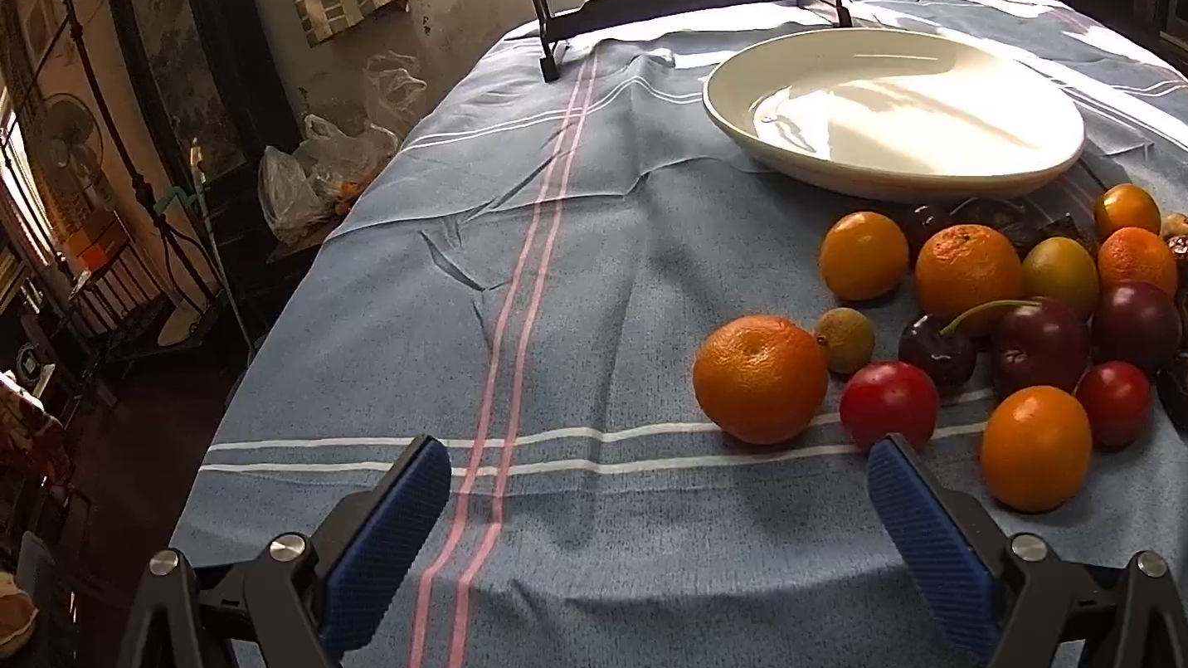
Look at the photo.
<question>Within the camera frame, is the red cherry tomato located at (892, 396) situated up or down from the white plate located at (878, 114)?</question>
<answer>Down.</answer>
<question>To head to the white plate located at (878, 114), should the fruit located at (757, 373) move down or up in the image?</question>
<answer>Up.</answer>
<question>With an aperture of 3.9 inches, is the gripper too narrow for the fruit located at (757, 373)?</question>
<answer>No.</answer>
